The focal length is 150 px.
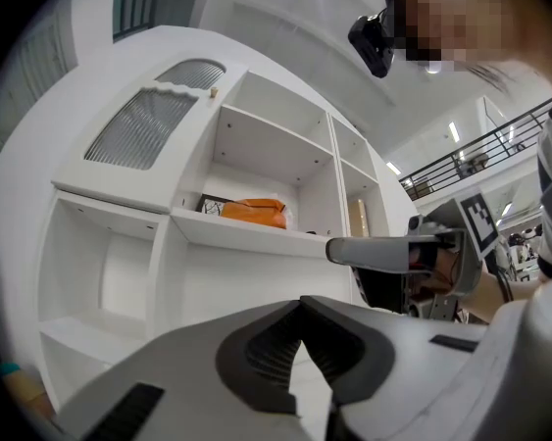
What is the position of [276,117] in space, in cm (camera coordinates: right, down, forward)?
(-0.8, -47.4, 60.4)

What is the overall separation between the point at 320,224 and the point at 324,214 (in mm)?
36

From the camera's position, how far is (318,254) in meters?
0.481

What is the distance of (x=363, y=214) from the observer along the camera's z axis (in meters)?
0.546

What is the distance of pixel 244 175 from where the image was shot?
0.548 meters

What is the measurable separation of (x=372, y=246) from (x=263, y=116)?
71.5 centimetres

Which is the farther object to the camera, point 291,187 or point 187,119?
point 291,187

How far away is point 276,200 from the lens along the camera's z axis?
1.114 ft

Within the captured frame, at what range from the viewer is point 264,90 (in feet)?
1.633

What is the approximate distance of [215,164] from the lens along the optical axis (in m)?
0.508

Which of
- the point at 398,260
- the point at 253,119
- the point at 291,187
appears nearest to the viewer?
the point at 398,260

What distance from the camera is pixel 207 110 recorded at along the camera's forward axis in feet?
0.943

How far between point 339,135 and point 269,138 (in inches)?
17.10

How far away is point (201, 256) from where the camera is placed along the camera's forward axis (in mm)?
405

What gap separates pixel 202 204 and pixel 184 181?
0.193 metres

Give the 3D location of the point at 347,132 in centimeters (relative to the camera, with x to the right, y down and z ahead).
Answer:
(33.9, -43.5, 61.5)

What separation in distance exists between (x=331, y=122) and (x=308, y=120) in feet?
0.407

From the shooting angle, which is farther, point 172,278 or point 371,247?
point 172,278

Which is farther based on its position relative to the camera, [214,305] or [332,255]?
[214,305]

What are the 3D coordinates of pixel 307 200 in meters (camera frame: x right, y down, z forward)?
(0.118, -0.077, 0.547)

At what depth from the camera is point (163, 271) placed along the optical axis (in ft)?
0.673

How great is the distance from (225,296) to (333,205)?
1.364 ft

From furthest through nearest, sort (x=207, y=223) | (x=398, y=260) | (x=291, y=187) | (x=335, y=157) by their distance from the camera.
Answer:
(x=291, y=187) → (x=335, y=157) → (x=207, y=223) → (x=398, y=260)
